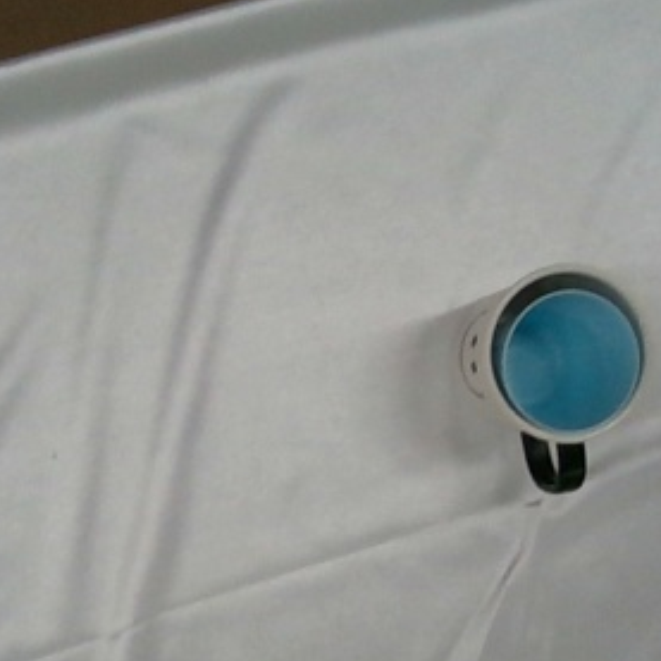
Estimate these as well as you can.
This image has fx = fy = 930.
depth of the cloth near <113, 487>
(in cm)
56 cm
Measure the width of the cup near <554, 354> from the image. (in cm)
9 cm
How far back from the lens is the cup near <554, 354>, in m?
0.56 m
